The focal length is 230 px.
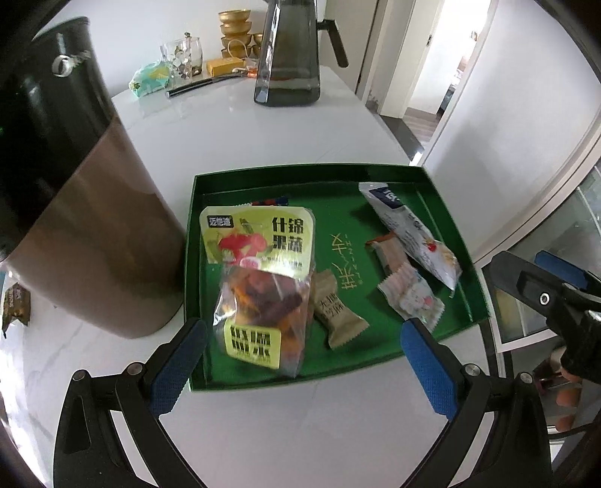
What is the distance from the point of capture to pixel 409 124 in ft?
6.329

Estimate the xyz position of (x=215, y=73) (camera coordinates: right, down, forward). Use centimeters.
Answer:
(-23.2, -48.6, 44.8)

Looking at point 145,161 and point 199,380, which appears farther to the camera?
point 145,161

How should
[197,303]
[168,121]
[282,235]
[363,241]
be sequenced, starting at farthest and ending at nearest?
[168,121], [363,241], [197,303], [282,235]

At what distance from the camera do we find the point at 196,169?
284mm

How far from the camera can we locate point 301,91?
0.361m

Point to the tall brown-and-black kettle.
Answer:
(75,210)

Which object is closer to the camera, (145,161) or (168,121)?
(145,161)

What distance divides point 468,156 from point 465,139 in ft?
0.362

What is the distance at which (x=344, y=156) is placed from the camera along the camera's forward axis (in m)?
0.320

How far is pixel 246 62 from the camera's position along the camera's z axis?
18.68 inches

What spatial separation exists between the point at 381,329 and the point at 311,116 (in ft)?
1.209

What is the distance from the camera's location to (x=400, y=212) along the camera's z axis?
234 mm

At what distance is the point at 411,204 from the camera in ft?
0.929

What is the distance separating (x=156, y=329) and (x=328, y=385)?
0.554ft

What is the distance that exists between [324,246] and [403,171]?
16.2 cm

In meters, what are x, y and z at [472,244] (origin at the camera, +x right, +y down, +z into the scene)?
(1.029, -0.053, 1.115)

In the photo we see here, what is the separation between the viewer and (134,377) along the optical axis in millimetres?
55
